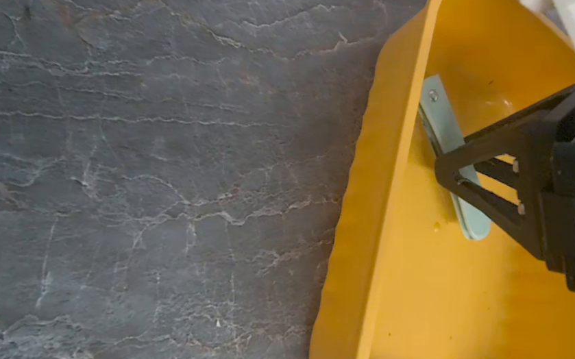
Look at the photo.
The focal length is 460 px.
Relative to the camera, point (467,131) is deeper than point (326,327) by 78 millimetres.
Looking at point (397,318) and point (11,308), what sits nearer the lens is point (11,308).
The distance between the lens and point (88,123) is 210 millimetres.
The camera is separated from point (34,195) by 200 millimetres.
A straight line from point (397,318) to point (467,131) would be 125 millimetres long.
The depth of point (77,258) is 204 millimetres.
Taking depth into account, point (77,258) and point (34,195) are 28 millimetres apart.
